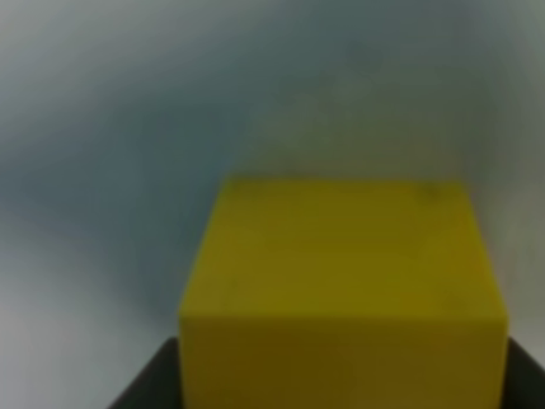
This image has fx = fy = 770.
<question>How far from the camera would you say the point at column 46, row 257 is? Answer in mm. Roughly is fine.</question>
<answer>~146 mm</answer>
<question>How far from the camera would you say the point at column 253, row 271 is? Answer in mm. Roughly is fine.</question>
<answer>~104 mm</answer>
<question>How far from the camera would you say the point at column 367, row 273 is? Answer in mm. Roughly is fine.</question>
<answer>~104 mm</answer>
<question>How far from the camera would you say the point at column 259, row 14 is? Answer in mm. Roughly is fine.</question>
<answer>~120 mm</answer>
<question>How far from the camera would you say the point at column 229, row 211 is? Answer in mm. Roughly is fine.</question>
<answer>~122 mm</answer>
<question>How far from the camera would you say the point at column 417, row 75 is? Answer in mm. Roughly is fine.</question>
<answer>~122 mm</answer>
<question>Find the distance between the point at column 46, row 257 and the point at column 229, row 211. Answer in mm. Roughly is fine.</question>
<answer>~43 mm</answer>
